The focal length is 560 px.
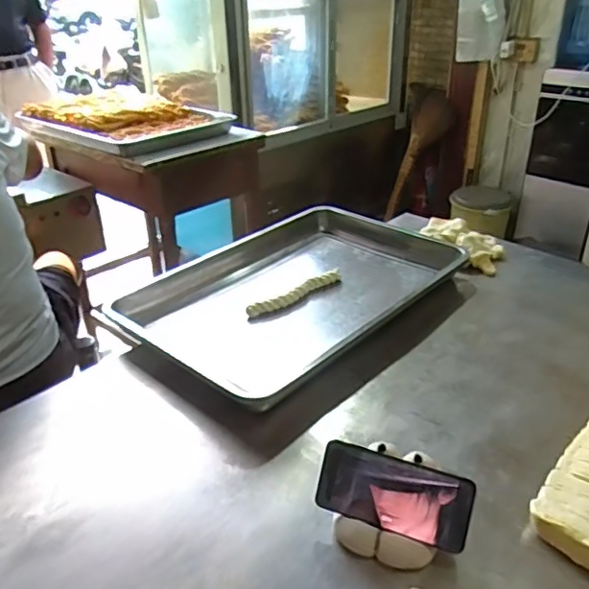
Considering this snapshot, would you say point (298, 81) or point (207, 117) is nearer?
point (207, 117)

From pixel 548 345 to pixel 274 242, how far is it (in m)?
0.647

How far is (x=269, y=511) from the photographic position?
670 mm

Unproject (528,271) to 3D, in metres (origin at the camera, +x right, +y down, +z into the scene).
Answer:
(0.478, -0.046, 1.156)

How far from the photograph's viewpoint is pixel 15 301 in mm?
1072

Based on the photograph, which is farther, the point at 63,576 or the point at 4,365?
the point at 4,365

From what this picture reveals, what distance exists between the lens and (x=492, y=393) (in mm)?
823

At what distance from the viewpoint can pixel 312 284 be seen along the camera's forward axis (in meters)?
1.123

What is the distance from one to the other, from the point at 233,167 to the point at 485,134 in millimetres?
1436

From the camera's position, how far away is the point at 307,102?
2.718 metres

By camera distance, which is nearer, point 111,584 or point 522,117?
point 111,584

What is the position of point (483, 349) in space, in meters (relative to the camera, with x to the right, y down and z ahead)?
(0.313, 0.091, 0.933)

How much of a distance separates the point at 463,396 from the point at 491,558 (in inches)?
10.42

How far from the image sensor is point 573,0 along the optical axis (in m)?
2.089

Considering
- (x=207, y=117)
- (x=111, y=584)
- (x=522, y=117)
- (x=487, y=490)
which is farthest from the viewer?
(x=522, y=117)

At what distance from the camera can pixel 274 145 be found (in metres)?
2.558

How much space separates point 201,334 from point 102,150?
2.906ft

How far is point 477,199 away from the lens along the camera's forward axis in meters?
2.513

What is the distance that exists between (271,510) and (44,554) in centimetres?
25.8

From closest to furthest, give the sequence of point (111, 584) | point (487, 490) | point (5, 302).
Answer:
point (111, 584) → point (487, 490) → point (5, 302)

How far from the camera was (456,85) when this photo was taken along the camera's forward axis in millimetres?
2608

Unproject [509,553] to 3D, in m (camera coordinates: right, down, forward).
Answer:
(0.232, 0.278, 0.608)

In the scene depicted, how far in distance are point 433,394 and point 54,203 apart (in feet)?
4.560
